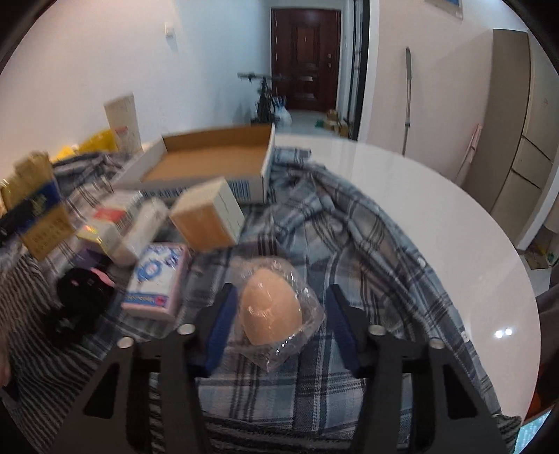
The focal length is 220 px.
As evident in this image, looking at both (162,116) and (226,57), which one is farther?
(226,57)

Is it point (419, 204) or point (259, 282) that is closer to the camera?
point (259, 282)

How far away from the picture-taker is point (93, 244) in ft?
0.534

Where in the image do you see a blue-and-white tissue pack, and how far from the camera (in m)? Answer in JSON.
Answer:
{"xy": [158, 280], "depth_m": 0.153}

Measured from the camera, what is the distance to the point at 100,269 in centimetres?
17.2

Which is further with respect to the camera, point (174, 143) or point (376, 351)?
point (174, 143)

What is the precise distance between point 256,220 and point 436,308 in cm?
20.2

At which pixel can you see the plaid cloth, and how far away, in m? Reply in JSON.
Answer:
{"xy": [350, 245], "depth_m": 0.202}

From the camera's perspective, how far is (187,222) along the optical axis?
0.587ft

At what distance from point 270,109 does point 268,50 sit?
1695 millimetres

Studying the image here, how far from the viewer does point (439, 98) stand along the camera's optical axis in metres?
0.901

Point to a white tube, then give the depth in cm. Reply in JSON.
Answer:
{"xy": [140, 231], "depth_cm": 17.4}

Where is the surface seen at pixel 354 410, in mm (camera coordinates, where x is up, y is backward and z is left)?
(-116, -99, -50)

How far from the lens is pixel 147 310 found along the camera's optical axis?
13.5 cm

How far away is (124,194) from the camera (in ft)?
0.706

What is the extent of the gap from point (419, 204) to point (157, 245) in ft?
1.158

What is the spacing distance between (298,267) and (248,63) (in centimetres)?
289.3

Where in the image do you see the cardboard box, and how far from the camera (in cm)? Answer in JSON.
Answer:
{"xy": [210, 168], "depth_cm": 32.0}

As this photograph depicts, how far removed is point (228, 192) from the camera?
0.640 feet

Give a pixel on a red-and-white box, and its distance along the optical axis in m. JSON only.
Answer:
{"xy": [112, 220], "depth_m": 0.180}

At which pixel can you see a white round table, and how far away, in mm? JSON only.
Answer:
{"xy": [437, 217], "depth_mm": 260}

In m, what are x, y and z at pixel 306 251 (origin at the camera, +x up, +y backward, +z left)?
(-0.016, -0.194, -0.026)

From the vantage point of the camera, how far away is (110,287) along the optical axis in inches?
6.11
